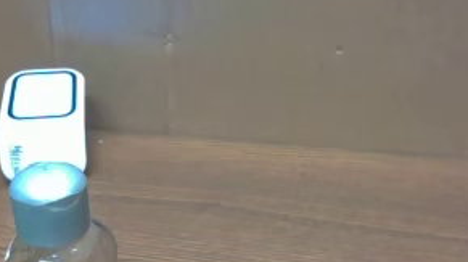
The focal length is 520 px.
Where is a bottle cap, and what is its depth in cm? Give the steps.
Pixel: (49, 185)
Edge pixels: (45, 162), (54, 247)
Span in pixels = sqrt((54 - 45)^2 + (247 - 162)^2) = 85 px
Actual span ≈ 3.4 cm
Depth = focal length * actual span / span in pixels = 520 * 3.4 / 85 = 20.8 cm
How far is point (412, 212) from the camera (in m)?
0.48
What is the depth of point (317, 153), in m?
0.61
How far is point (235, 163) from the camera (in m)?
0.59
